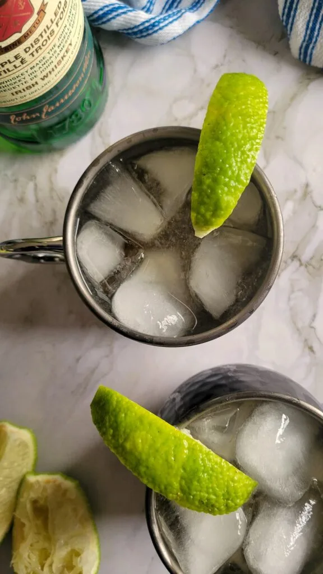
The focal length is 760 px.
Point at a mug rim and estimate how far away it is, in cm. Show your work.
Location: (76, 269)
Edges: (74, 188), (264, 296)
Size in pixels = sqrt((264 - 74)**2 + (296 - 188)**2) = 219 px
True size ~ 8.1 cm
Distance from the camera = focal length * true size / size in pixels = 760 * 8.1 / 219 = 28.1 cm
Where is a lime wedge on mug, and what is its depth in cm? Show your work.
Location: (167, 456)
Edges: (92, 404), (240, 505)
Size in pixels = sqrt((240 - 92)**2 + (505 - 404)**2) = 179 px
True size ~ 6.1 cm
Distance from the camera = focal length * true size / size in pixels = 760 * 6.1 / 179 = 25.9 cm
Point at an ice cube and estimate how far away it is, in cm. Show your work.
Location: (277, 450)
Edges: (268, 402), (287, 503)
Size in pixels = sqrt((287 - 268)**2 + (503 - 402)**2) = 103 px
True size ~ 3.9 cm
Distance from the camera = focal length * true size / size in pixels = 760 * 3.9 / 103 = 28.8 cm
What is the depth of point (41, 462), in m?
0.35
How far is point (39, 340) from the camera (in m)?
0.36
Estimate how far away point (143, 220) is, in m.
0.30
